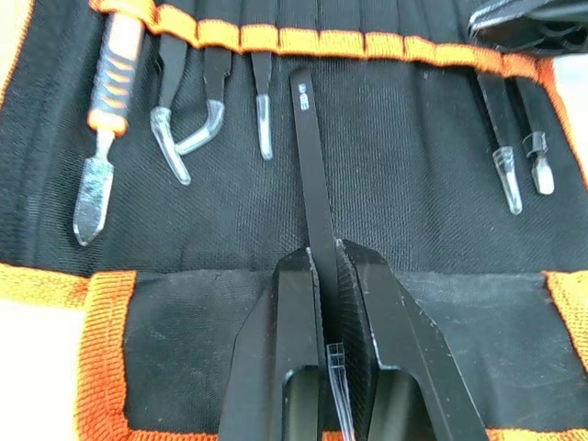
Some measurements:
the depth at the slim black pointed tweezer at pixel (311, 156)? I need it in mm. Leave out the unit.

122

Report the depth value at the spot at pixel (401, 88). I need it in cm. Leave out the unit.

14.3

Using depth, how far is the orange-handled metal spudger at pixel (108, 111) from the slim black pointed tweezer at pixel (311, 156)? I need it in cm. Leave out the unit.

6.6

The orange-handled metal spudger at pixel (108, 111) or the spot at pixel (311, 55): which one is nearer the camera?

orange-handled metal spudger at pixel (108, 111)

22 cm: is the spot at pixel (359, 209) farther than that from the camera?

No.

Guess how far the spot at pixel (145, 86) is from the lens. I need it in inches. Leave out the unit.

4.9

